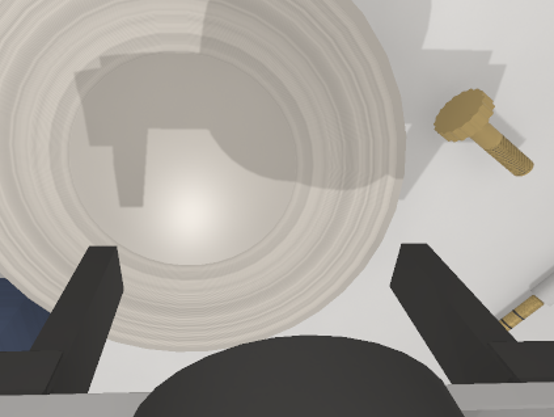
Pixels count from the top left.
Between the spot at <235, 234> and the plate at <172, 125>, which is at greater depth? The spot at <235, 234>
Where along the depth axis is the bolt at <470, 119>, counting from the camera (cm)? 13.7 centimetres
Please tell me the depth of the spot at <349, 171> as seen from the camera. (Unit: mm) 144 millimetres
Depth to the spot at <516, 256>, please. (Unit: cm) 19.5 centimetres
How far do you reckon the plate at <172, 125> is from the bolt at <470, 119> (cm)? 10.7 centimetres
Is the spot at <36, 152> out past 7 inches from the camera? Nope
